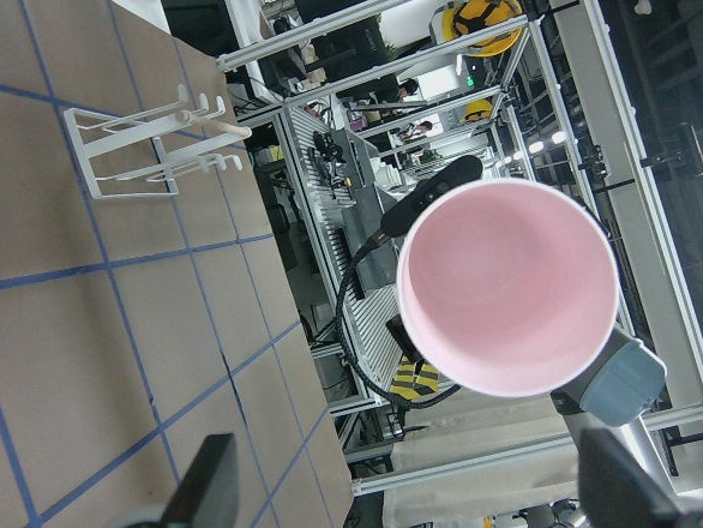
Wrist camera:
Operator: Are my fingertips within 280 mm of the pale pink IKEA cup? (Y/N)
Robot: Y.
